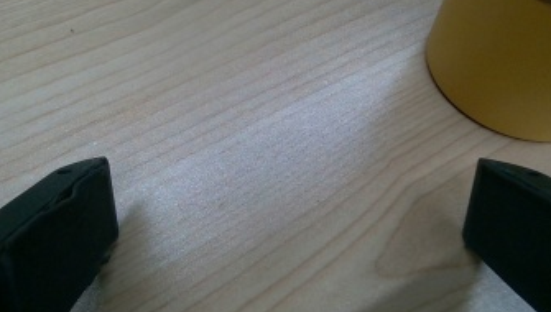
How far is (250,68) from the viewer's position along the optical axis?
4.79 inches

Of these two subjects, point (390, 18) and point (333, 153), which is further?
point (390, 18)

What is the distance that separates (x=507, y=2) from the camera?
0.09 m

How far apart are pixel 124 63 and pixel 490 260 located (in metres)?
0.12

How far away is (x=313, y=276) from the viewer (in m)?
0.09

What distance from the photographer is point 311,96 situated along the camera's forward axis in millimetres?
118

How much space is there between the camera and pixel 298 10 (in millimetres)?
135

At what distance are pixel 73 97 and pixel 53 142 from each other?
17 mm

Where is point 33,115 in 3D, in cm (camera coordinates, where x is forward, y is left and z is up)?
(10.9, 7.7, 1.3)

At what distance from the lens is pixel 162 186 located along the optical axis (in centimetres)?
10.2

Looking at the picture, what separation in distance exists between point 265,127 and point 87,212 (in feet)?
0.19

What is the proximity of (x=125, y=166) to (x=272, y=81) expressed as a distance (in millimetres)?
54

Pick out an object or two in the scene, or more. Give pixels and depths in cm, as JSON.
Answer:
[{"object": "yellow cup", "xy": [512, 43], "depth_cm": 9.1}]

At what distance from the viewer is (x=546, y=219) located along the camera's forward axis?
0.225 ft

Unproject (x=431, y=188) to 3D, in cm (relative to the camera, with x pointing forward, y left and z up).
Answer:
(10.7, -4.5, -0.9)

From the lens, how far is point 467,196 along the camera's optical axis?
0.11 metres

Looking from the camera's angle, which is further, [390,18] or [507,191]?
[390,18]

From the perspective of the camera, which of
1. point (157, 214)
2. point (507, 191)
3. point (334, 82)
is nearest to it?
point (507, 191)
